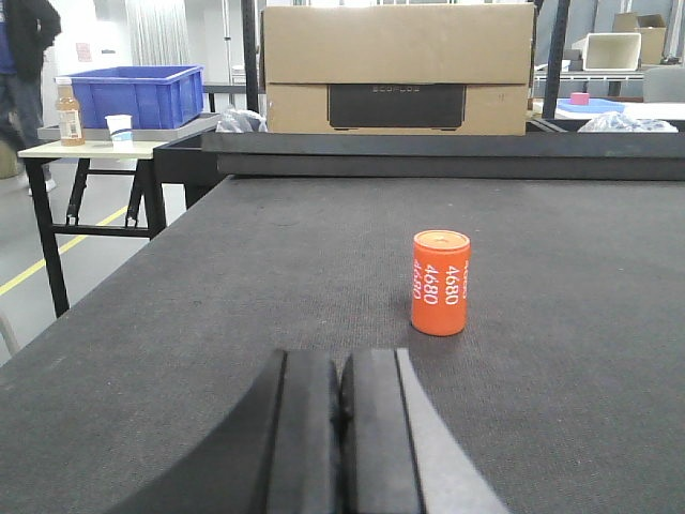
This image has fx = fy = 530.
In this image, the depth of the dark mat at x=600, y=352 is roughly 410mm.
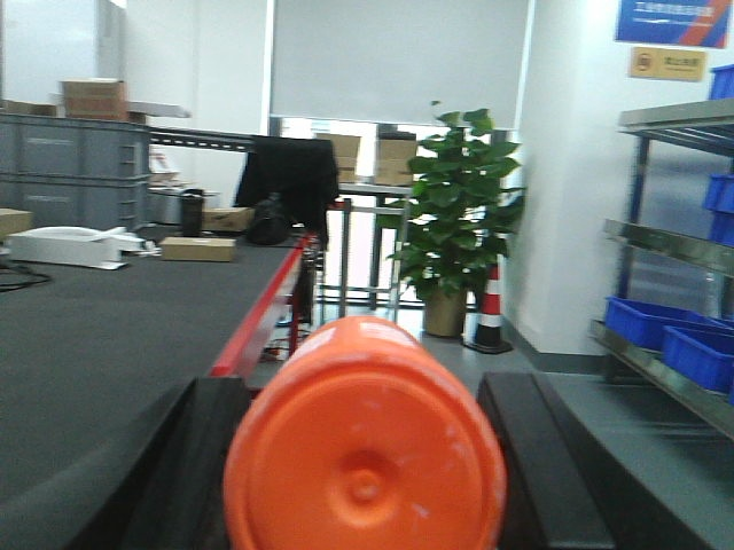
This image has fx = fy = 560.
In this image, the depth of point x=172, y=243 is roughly 1549mm.
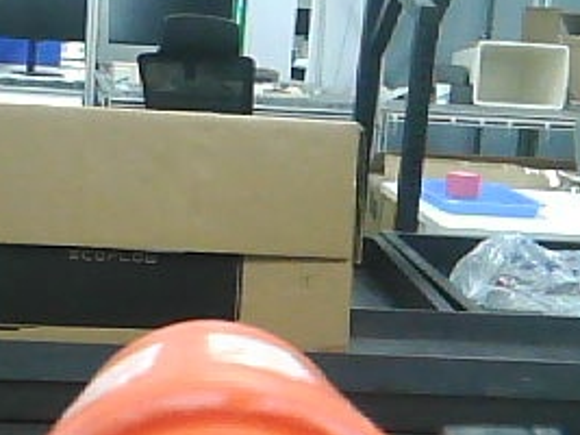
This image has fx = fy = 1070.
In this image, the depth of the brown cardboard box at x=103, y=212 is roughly 964mm.
